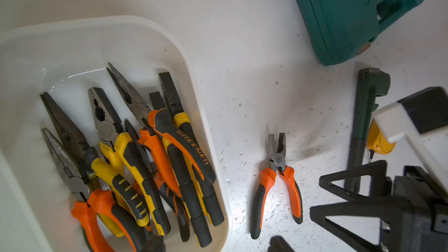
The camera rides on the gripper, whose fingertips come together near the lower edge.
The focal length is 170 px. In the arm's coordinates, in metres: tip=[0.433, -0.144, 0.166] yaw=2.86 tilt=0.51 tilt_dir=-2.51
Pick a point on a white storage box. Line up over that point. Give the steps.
White storage box: at (53, 57)
Going straight down, the gripper lands at: (188, 190)
Error right in the image ≈ -0.123 m
Error up in the image ≈ 0.127 m
Image right, in the arm's axes = (cos(yaw), sin(yaw)) = (cos(2.86), sin(2.86)) = (-0.961, 0.278)
Image up, in the arm's axes = (-sin(yaw), cos(yaw)) = (-0.278, -0.961)
Move = error right × image right + error up × image up = -0.123 × (-0.961, 0.278) + 0.127 × (-0.278, -0.961) = (0.083, -0.156) m
New position = tip + move = (0.433, -0.144) + (0.083, -0.156) = (0.516, -0.300) m
Length of the move = √(0.083² + (-0.156)²) = 0.177 m
Lined up before moving (within 0.02 m)? 0.177 ≥ 0.02, so no
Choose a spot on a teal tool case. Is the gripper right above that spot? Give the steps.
Teal tool case: at (345, 20)
Going straight down, the gripper lands at: (188, 190)
Error right in the image ≈ 0.211 m
Error up in the image ≈ 0.198 m
Image right, in the arm's axes = (cos(yaw), sin(yaw)) = (cos(2.86), sin(2.86)) = (-0.961, 0.278)
Image up, in the arm's axes = (-sin(yaw), cos(yaw)) = (-0.278, -0.961)
Move = error right × image right + error up × image up = 0.211 × (-0.961, 0.278) + 0.198 × (-0.278, -0.961) = (-0.258, -0.132) m
New position = tip + move = (0.433, -0.144) + (-0.258, -0.132) = (0.175, -0.276) m
Length of the move = √((-0.258)² + (-0.132)²) = 0.290 m
Lined up (within 0.02 m)? 0.290 ≥ 0.02, so no
